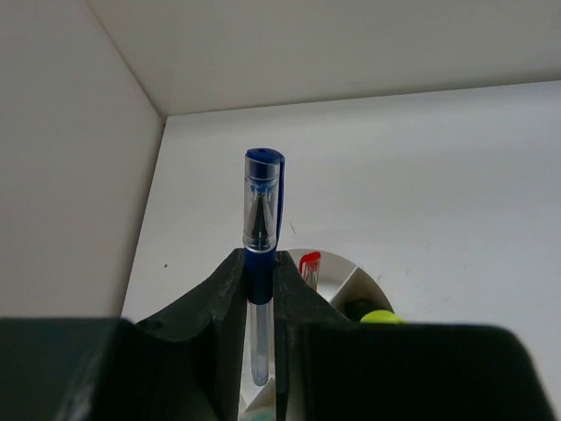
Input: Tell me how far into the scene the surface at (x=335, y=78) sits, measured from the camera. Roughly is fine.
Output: 47cm.
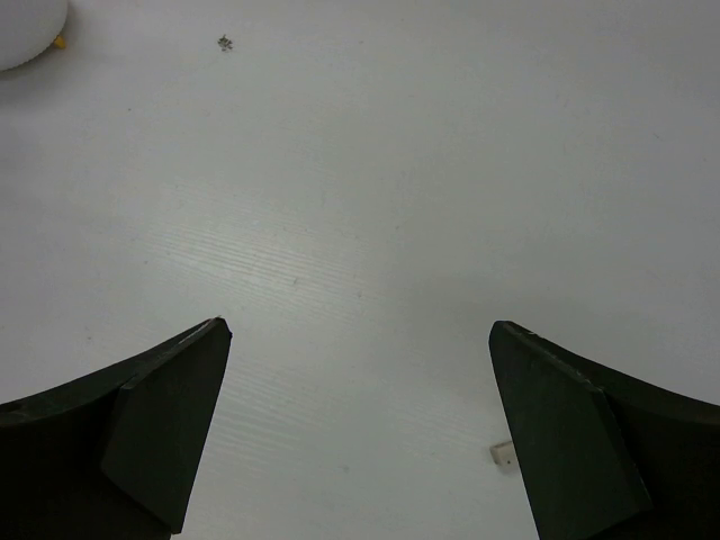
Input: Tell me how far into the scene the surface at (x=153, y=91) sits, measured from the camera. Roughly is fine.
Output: 43cm.
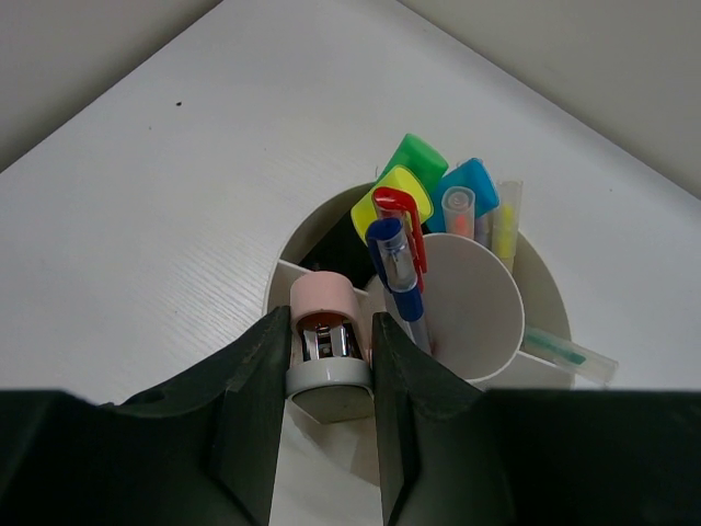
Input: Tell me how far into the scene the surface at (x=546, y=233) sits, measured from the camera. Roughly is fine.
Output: 35cm.
